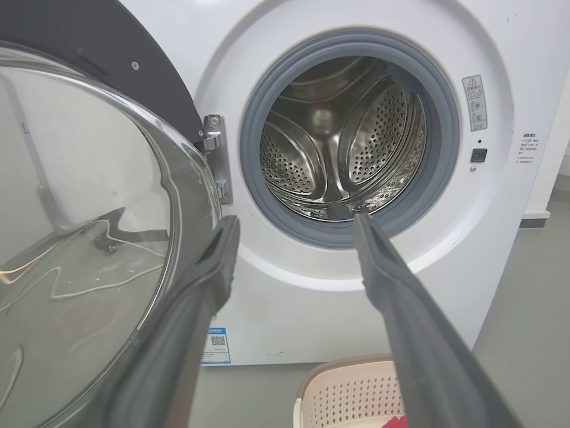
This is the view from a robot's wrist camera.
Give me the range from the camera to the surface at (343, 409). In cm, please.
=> approximately 53.4 centimeters
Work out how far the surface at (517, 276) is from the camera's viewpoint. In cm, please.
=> approximately 89.3 centimeters
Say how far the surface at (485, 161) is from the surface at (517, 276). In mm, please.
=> approximately 690 millimeters
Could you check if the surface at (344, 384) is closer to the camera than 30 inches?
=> yes
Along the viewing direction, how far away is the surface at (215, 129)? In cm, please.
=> approximately 43.4 centimeters
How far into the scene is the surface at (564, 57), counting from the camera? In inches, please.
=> approximately 13.9 inches
